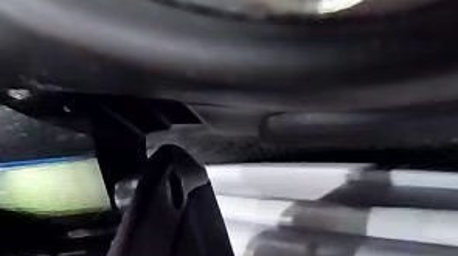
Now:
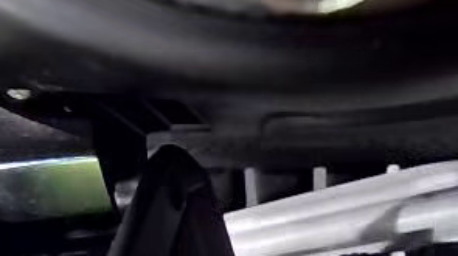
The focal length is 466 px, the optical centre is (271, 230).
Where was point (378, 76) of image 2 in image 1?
on the gripper
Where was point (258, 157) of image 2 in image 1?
on the gripper
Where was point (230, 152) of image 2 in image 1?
on the gripper
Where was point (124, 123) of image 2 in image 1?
on the gripper
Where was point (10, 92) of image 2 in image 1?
on the gripper
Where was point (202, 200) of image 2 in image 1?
on the gripper
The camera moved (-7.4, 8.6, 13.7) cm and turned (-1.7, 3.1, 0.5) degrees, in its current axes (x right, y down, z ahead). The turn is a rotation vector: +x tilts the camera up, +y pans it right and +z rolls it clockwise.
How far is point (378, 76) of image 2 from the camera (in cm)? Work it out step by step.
In image 1: it moves with the camera, so can't triangulate
Estimated depth ≈ 5.3 cm
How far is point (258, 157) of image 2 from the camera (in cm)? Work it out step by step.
In image 1: it moves with the camera, so can't triangulate
Estimated depth ≈ 8.8 cm
